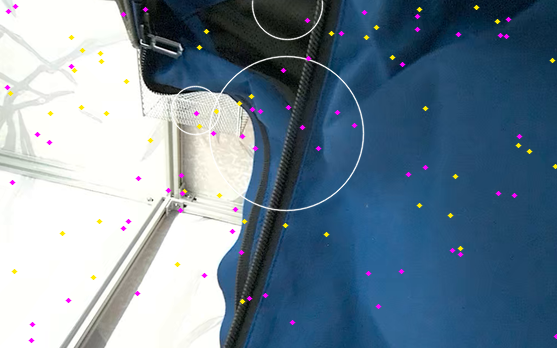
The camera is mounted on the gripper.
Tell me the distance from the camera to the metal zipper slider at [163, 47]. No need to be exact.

Approx. 25 centimeters.

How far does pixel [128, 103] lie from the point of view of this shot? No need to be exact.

Approx. 83 centimeters.

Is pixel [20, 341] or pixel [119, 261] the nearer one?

Pixel [20, 341].

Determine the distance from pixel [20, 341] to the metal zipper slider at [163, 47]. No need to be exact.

Approx. 62 centimeters.

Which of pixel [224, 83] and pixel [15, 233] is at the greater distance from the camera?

Pixel [15, 233].

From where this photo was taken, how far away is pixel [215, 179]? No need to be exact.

Approx. 89 centimeters.

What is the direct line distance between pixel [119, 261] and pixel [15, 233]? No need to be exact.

Approx. 24 centimeters.

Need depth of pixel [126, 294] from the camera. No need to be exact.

Approx. 74 centimeters.

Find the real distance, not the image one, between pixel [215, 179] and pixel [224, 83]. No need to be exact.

Approx. 66 centimeters.

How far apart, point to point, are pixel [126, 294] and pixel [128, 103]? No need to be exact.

Approx. 37 centimeters.

